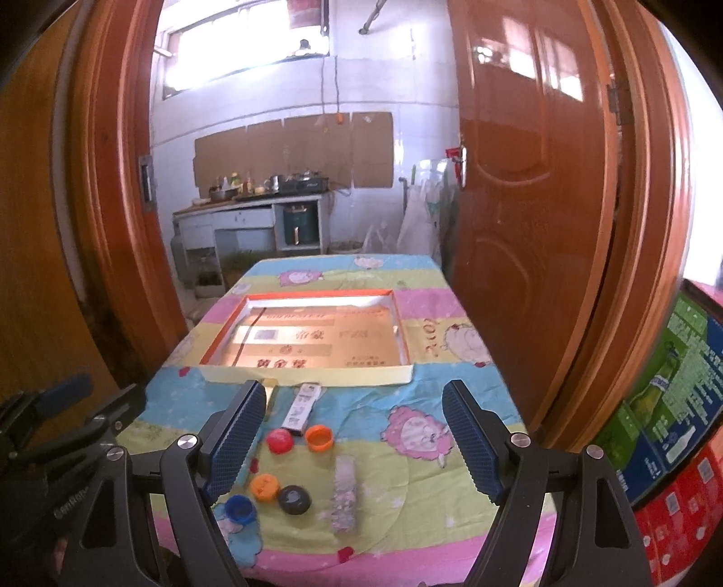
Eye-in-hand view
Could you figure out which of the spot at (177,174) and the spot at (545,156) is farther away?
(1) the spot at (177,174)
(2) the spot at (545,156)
1
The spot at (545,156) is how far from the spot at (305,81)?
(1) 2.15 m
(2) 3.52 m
1
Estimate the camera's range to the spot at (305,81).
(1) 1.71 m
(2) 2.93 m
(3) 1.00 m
1
